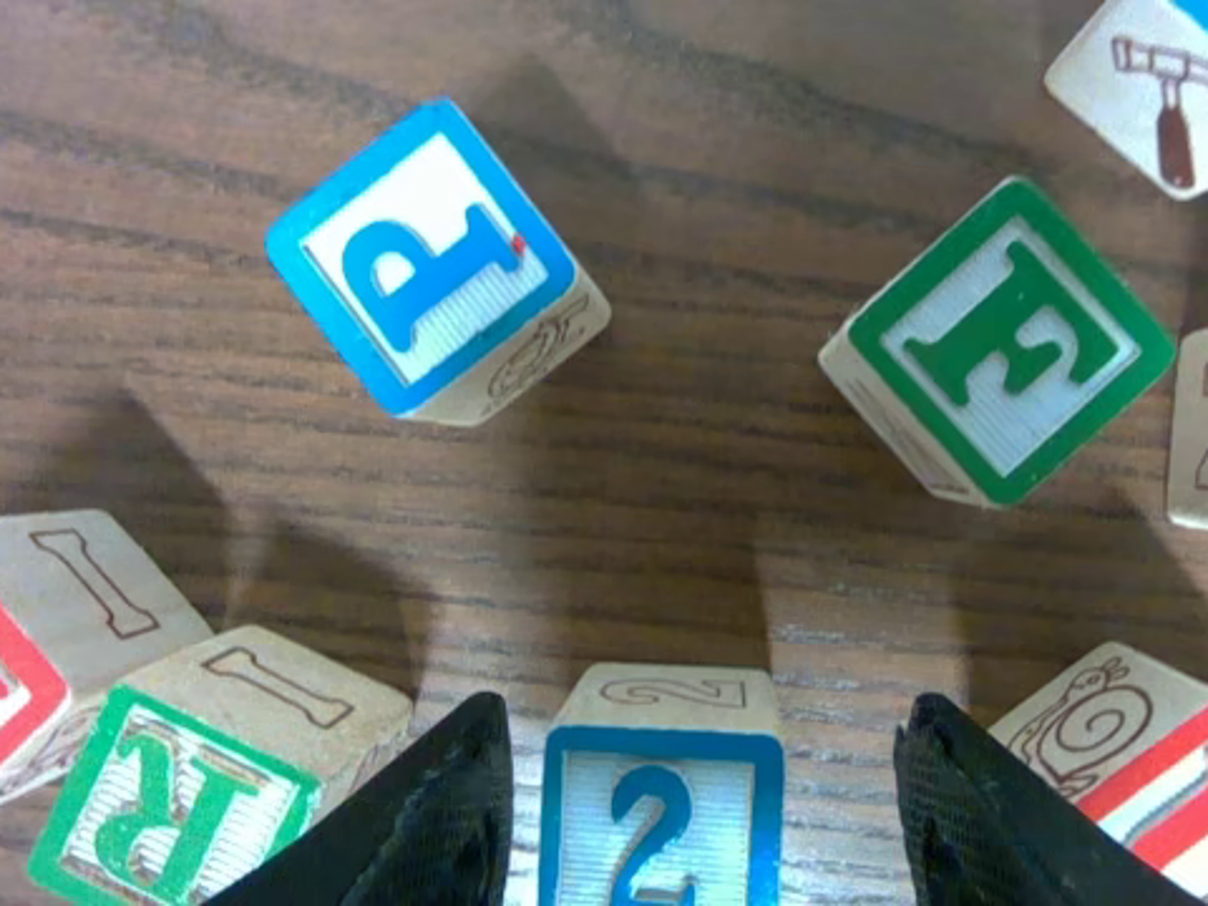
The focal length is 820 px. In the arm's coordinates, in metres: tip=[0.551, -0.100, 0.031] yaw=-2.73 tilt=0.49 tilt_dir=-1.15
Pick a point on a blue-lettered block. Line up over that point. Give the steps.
Blue-lettered block: pixel (668, 766)
Spot straight below the gripper: (689, 734)
Error right in the image ≈ -0.003 m
Error up in the image ≈ -0.004 m
Image right, in the arm's axes = (cos(yaw), sin(yaw)) = (cos(-2.73), sin(-2.73)) = (-0.916, -0.400)
Image up, in the arm's axes = (-sin(yaw), cos(yaw)) = (0.400, -0.916)
Move = error right * image right + error up * image up = -0.003 * (-0.916, -0.400) + (-0.004) * (0.400, -0.916) = (0.001, 0.005) m
New position = tip + move = (0.551, -0.100) + (0.001, 0.005) = (0.552, -0.095) m
Length of the move = sqrt(0.001^2 + 0.005^2) = 0.005 m
Already lined up (within 0.02 m)? 0.005 < 0.02, so yes
